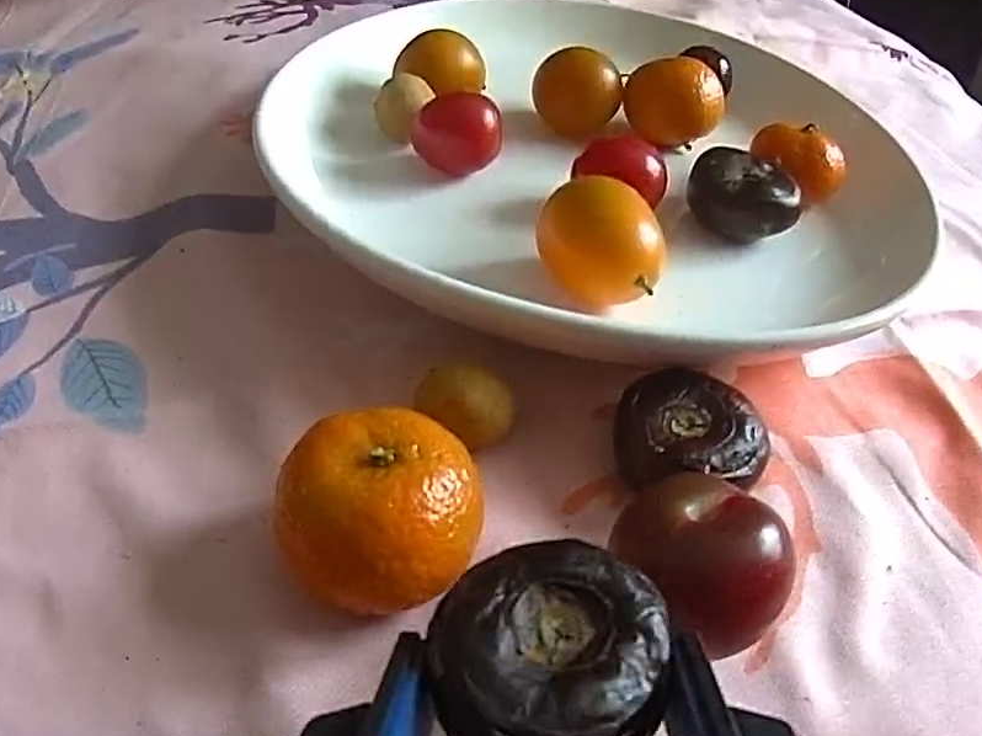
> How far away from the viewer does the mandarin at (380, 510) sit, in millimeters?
roughly 145 millimeters
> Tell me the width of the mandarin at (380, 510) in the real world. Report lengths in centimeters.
roughly 4 centimeters
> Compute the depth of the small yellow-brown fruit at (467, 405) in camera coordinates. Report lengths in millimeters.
roughly 182 millimeters
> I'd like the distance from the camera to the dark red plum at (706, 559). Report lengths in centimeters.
roughly 15 centimeters
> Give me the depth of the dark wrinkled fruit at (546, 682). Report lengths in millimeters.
roughly 109 millimeters
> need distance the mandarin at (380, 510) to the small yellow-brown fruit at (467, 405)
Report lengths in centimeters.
roughly 5 centimeters
